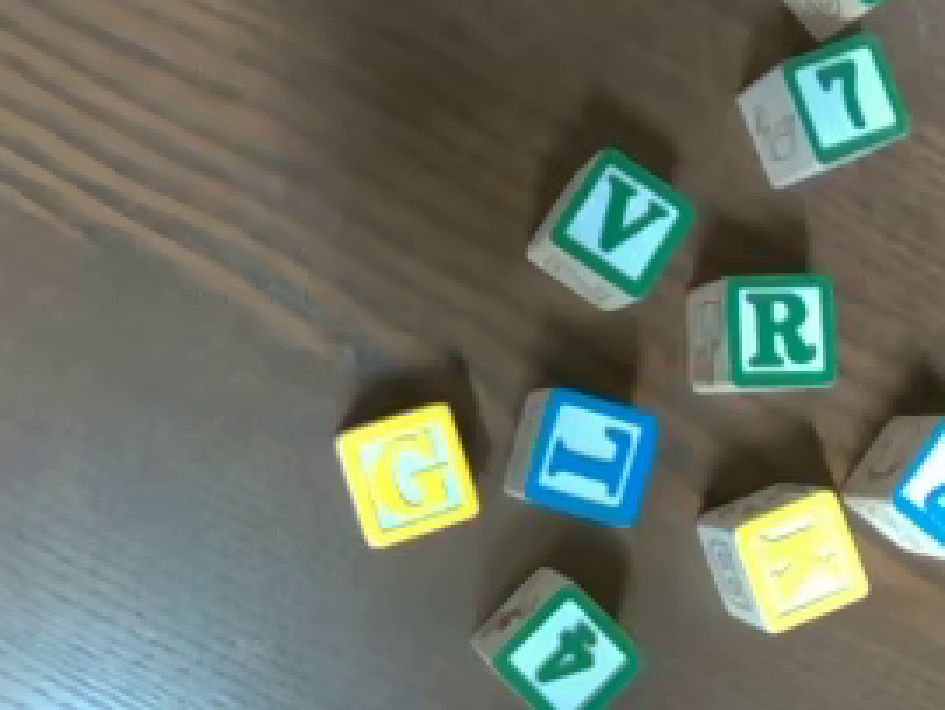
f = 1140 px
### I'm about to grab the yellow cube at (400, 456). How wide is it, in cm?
3.0 cm

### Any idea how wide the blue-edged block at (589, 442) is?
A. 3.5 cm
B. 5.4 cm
A.

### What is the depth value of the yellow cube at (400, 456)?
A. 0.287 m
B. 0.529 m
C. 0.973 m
A.

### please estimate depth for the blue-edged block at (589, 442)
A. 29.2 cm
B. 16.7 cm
A.

